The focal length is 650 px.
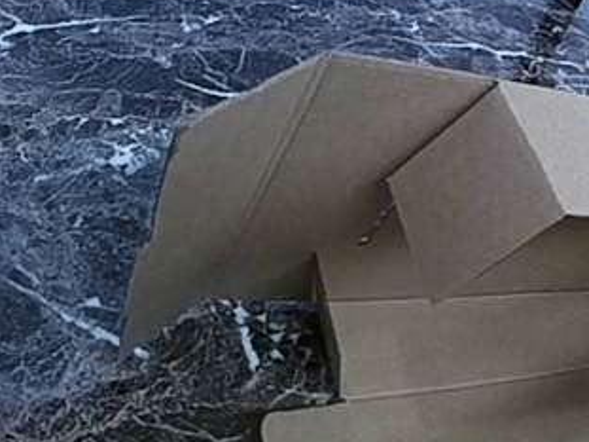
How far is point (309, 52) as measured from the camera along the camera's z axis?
544mm

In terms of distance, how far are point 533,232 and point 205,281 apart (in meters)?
0.17

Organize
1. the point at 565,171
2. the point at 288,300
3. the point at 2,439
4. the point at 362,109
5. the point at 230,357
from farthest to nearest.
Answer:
the point at 288,300
the point at 230,357
the point at 2,439
the point at 362,109
the point at 565,171

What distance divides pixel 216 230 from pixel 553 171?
135mm

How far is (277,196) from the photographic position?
261 millimetres

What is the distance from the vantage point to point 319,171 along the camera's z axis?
0.25 meters

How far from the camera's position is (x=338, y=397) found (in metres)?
0.33

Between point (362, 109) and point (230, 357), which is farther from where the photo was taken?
point (230, 357)

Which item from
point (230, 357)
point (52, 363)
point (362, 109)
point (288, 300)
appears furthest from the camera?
point (288, 300)

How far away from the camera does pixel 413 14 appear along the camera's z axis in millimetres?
659

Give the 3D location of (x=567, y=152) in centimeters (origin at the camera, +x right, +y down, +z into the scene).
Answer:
(9.3, -2.2, 20.9)

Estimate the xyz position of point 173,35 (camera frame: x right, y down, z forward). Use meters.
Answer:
(-0.098, -0.151, 0.508)

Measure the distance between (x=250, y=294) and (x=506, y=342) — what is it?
0.16m

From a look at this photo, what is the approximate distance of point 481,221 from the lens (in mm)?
219

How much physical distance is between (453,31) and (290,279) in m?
0.43

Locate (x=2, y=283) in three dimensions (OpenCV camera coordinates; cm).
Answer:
(-15.1, 3.4, 31.4)

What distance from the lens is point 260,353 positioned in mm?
333

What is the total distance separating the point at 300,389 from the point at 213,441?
0.06 m

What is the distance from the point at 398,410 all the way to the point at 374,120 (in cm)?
16.9

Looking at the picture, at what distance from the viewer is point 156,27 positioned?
1.667ft

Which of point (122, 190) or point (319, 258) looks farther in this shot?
point (122, 190)

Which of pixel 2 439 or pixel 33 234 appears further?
pixel 33 234

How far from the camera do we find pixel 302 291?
352mm
